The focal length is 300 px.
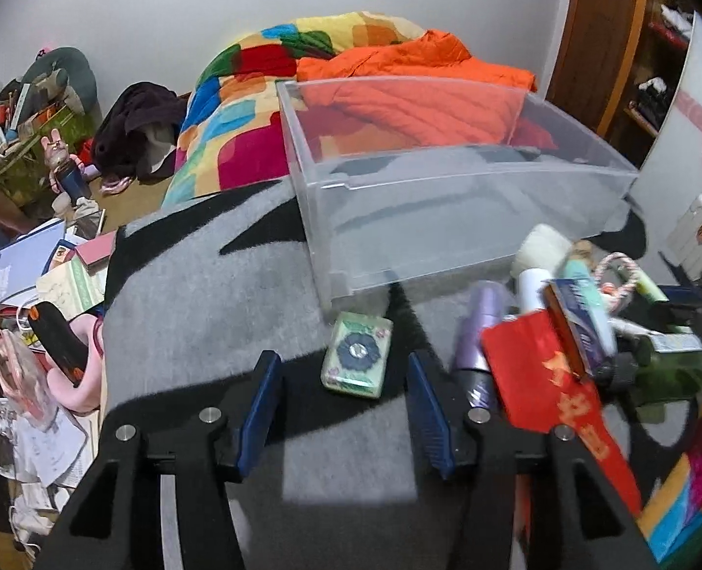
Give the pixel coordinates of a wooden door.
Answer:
(600,49)

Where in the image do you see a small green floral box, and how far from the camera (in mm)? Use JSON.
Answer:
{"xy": [358, 355], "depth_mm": 129}

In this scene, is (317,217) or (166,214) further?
(166,214)

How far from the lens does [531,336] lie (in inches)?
4.17

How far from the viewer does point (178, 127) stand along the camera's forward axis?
0.637m

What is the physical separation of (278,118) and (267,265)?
37.4 cm

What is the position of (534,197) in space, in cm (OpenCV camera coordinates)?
(10.0, -4.8, 13.8)

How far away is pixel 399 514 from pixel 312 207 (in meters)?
0.126

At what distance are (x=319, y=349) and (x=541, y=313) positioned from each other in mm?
104

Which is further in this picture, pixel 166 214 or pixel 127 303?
pixel 166 214

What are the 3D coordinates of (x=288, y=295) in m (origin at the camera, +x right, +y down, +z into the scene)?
(-0.033, 0.005, 0.159)

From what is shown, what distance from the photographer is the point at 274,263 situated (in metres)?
0.168

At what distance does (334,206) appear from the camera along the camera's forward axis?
109 mm

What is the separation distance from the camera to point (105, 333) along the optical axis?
0.508 feet

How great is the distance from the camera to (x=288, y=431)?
0.117 metres

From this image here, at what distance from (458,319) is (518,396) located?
64 mm

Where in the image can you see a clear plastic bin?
(444,220)

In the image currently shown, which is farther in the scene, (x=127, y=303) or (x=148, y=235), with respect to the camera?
(x=148, y=235)

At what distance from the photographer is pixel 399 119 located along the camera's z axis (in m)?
0.238

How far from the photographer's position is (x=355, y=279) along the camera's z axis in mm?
153
